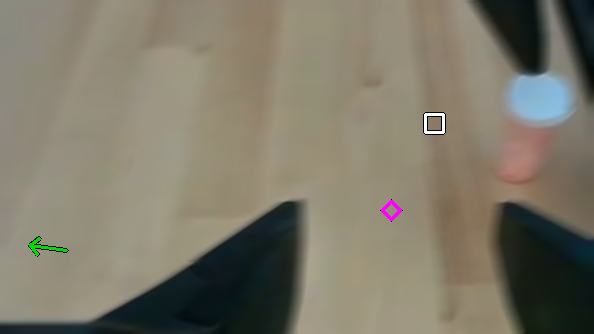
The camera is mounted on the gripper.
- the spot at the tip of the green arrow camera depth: 29.6 centimeters
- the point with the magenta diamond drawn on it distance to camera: 26.5 centimeters
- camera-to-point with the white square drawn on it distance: 28.8 centimeters
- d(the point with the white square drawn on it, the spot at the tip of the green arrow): 23.6 centimeters
